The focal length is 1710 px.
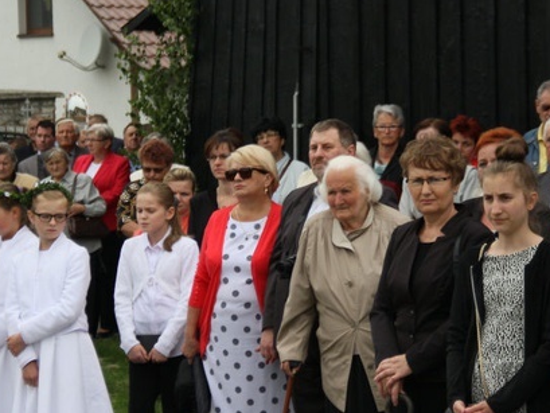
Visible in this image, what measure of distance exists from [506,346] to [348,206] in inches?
61.7

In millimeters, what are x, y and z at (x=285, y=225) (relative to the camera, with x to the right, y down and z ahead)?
(59, 103, 9332)

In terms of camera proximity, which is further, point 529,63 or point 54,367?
point 529,63

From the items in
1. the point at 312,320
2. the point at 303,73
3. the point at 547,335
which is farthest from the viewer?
the point at 303,73

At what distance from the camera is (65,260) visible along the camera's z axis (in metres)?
9.47

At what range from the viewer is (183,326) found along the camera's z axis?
9709 millimetres

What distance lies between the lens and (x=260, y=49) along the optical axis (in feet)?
53.9

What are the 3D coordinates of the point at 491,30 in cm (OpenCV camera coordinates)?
(172, -140, 1361)

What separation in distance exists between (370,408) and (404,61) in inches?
260

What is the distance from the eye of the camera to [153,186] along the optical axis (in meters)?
9.96

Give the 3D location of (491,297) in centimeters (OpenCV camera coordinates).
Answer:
(90, 38, 716)

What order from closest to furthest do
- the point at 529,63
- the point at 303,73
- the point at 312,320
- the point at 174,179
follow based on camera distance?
the point at 312,320, the point at 174,179, the point at 529,63, the point at 303,73

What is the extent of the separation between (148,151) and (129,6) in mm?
22273

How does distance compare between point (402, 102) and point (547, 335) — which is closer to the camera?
point (547, 335)

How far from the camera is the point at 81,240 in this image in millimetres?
15816

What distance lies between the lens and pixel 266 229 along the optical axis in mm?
9454

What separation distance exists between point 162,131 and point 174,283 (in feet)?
25.3

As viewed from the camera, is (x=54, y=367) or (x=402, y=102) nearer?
(x=54, y=367)

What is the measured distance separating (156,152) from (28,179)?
7.57 ft

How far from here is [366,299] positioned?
835 cm

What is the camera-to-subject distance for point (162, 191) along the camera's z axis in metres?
9.91

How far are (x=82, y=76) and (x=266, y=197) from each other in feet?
88.9

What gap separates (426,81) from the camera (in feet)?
46.7
